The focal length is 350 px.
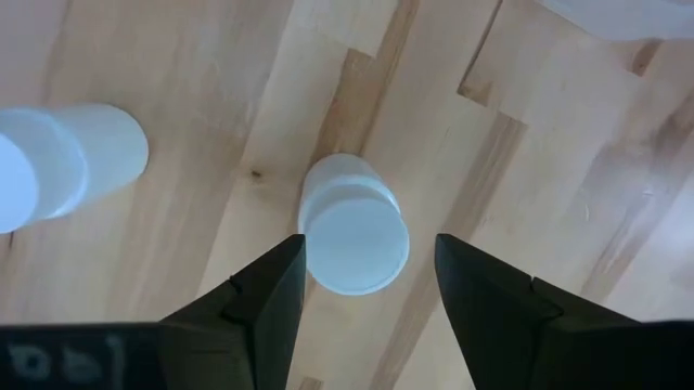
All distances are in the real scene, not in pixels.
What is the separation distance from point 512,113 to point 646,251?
124 millimetres

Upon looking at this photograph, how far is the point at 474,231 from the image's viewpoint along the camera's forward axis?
0.639 ft

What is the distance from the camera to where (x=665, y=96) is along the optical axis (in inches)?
7.16

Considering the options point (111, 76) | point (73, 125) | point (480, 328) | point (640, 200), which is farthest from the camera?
point (640, 200)

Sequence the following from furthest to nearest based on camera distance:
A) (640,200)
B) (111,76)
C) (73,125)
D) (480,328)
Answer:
(640,200)
(111,76)
(73,125)
(480,328)

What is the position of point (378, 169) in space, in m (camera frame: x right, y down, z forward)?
(0.017, -0.013, 0.181)

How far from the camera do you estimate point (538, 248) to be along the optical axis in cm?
20.1

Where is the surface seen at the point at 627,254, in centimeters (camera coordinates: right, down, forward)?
(16.6, 3.5, 20.7)

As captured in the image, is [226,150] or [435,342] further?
[435,342]

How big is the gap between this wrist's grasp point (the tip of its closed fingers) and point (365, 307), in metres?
0.10

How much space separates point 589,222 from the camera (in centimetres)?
19.9

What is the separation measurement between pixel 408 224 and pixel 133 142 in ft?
0.45

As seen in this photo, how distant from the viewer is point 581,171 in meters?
0.19

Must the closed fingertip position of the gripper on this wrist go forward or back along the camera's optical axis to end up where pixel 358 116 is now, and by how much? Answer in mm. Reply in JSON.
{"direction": "forward", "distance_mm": 63}

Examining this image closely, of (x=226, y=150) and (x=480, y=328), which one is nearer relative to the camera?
(x=480, y=328)

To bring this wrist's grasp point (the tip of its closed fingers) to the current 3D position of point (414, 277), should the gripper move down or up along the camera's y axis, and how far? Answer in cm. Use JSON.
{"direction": "down", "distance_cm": 2.8}

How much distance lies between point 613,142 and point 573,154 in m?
0.02

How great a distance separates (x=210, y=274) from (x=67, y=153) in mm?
95

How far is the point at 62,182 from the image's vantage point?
11.2cm

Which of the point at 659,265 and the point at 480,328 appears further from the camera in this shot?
the point at 659,265

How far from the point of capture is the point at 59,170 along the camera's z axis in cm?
11.1

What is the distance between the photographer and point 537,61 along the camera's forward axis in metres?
0.17

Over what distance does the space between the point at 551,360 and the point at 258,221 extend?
149mm

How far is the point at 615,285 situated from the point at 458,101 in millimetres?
153

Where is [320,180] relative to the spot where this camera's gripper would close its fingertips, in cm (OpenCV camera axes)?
(-2.1, -2.4, 3.7)

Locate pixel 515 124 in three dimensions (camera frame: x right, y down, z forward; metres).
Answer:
(0.087, -0.036, 0.180)

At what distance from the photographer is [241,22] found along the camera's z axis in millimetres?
157
